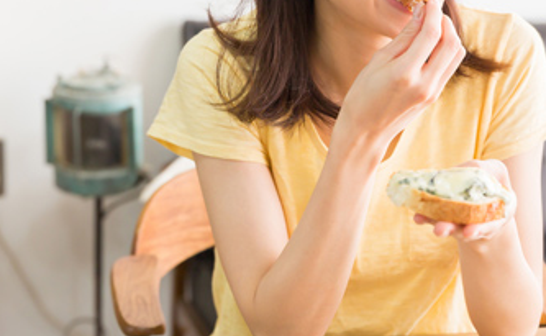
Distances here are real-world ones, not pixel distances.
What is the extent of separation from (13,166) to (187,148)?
55.0 inches

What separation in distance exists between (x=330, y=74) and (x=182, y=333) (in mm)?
1273

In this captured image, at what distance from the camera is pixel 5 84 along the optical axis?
8.76ft

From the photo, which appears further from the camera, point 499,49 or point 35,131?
point 35,131

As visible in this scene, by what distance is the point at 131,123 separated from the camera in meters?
2.52

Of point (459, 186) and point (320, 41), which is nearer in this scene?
point (459, 186)

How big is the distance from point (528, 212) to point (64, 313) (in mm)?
1745

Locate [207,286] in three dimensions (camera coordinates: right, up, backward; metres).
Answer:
(-0.15, -0.26, -2.39)

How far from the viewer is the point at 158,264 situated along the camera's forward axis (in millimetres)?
1841

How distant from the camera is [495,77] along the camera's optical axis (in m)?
1.49

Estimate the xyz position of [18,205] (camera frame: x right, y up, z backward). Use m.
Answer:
(-0.66, -0.10, -2.76)

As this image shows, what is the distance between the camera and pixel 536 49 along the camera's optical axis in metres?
1.52

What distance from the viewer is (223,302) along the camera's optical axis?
5.31 feet

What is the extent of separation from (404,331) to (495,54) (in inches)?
16.3

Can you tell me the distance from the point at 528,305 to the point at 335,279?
24cm

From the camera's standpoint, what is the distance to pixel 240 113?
144 cm

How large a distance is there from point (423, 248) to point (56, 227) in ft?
5.01

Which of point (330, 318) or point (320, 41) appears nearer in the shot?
point (330, 318)

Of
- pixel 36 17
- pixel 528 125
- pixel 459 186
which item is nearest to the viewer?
pixel 459 186

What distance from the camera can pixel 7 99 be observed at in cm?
268

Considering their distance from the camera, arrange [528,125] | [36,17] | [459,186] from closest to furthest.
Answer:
[459,186] < [528,125] < [36,17]

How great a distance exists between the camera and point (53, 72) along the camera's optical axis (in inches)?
106

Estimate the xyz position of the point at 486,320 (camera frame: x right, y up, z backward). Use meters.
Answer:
(0.25, -0.18, -1.25)
